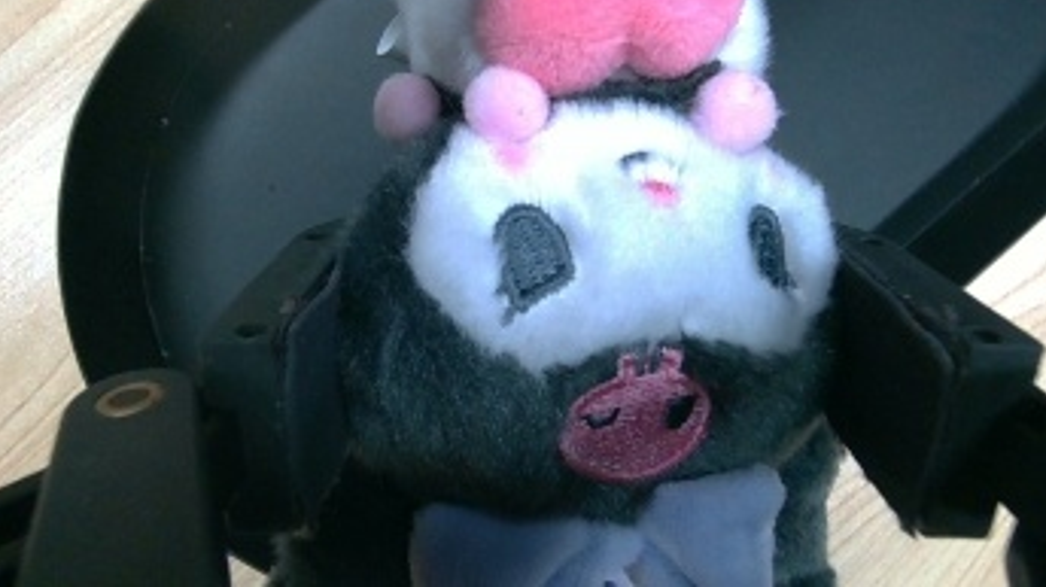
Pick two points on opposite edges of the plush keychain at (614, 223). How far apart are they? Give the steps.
Physical size ≈ 5.3 cm
Opposite edges: (354, 223), (828, 223)
Size in the image = 828 - 354 = 474 px
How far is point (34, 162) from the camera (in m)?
0.158
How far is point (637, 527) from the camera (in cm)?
7.1
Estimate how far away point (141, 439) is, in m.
0.060
